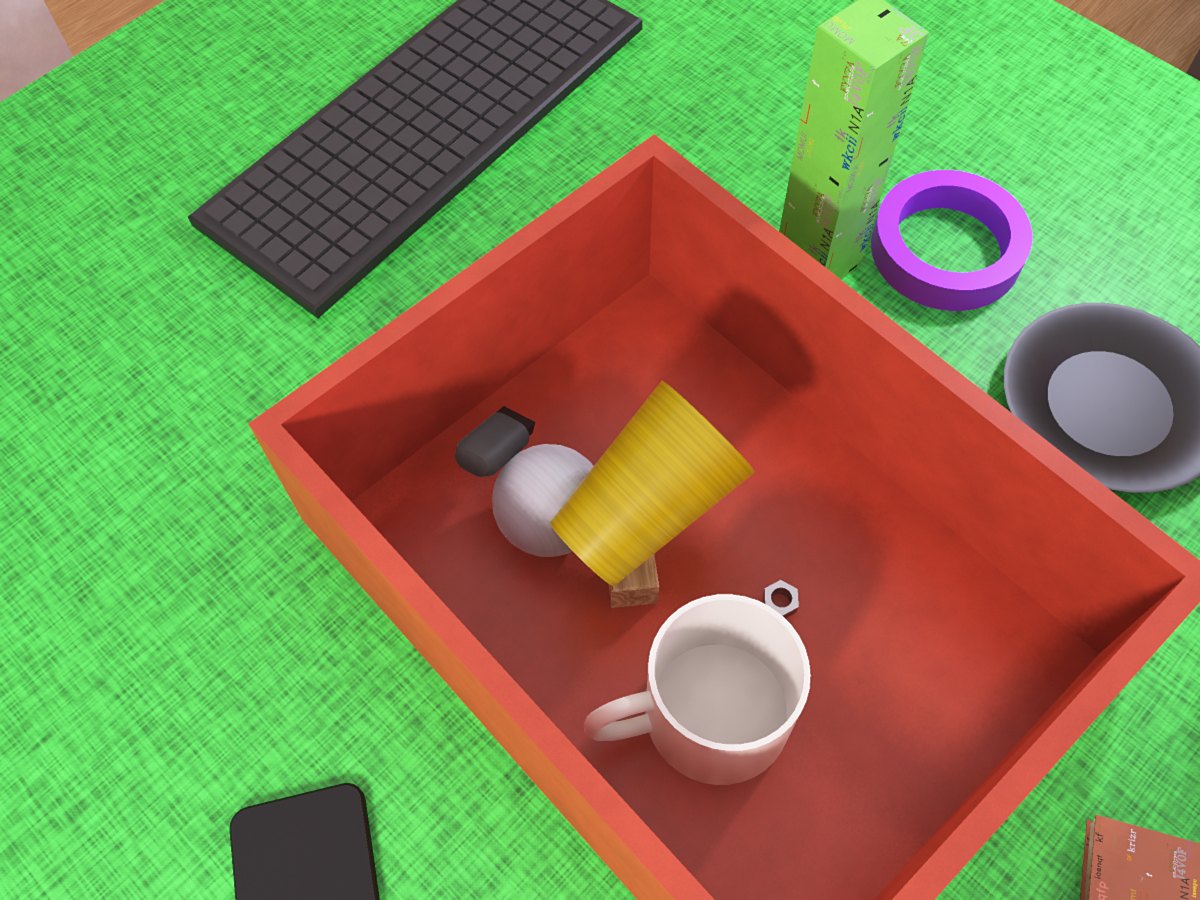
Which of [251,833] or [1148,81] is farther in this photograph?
[1148,81]

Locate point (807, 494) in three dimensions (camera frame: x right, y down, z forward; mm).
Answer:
(129, 28, 722)

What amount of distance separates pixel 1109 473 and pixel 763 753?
0.30 meters

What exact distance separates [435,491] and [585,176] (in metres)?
0.28

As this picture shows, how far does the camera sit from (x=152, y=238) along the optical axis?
831 millimetres

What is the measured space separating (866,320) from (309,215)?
1.326ft

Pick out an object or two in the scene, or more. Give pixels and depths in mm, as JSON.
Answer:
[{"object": "ball", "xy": [537, 496], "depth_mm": 653}, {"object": "box", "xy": [850, 130], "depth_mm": 664}]

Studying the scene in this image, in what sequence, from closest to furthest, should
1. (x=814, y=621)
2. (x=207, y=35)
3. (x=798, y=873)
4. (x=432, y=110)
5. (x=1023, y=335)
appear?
(x=798, y=873) → (x=814, y=621) → (x=1023, y=335) → (x=432, y=110) → (x=207, y=35)

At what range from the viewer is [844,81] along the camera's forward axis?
2.110 ft

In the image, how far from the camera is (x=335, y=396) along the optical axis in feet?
2.08

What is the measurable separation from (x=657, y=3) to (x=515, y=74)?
0.483 feet

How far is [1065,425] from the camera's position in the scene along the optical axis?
742 mm

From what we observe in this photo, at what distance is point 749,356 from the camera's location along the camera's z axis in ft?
2.52

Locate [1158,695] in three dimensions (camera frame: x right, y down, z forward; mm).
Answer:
(319, 140, 661)

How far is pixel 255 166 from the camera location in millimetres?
844

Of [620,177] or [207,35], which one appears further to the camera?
[207,35]

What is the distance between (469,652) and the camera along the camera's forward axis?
554mm

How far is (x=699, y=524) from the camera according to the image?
0.71m
